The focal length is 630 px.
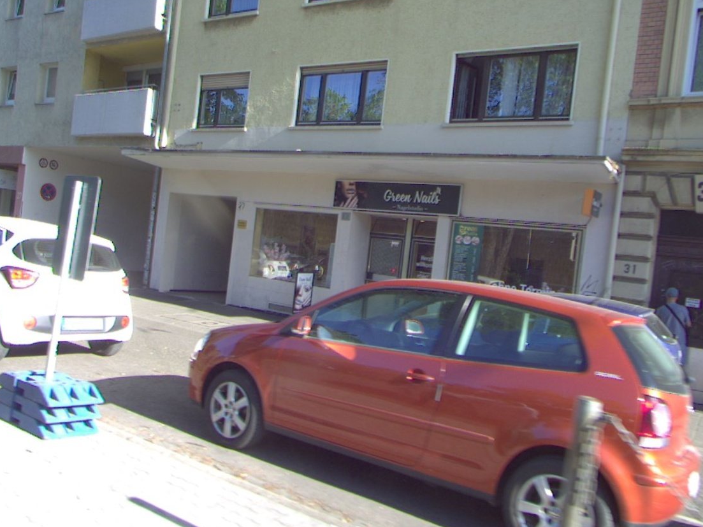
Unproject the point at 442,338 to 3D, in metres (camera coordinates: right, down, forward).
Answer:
(0.58, 0.46, 4.04)

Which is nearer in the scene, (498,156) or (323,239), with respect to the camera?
(498,156)

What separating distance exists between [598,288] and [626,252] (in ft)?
2.47

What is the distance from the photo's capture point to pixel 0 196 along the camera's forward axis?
23634 millimetres

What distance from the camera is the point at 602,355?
142 inches

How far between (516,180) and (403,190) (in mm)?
2365

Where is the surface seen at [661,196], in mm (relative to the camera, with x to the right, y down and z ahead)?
(5099, -1055, 10522)

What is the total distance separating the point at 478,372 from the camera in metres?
3.83

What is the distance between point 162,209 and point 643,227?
11850 mm

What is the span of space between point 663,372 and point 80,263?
12.9ft

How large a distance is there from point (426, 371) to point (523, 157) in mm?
8635

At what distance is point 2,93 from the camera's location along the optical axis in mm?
21433

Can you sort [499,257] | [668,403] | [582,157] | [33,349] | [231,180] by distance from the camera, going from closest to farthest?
[668,403], [33,349], [582,157], [231,180], [499,257]

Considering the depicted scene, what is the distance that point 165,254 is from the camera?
1688 cm

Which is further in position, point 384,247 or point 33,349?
point 384,247

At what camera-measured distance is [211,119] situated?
55.6 feet

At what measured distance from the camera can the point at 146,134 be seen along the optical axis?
16.9 m

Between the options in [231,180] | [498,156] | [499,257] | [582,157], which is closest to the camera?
[582,157]

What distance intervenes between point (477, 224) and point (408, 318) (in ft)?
22.9

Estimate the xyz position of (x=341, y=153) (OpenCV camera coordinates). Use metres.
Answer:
(-0.24, -2.33, 13.99)

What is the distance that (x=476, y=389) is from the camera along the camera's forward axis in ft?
12.5

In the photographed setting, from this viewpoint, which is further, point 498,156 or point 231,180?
point 231,180

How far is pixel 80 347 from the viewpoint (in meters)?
8.11
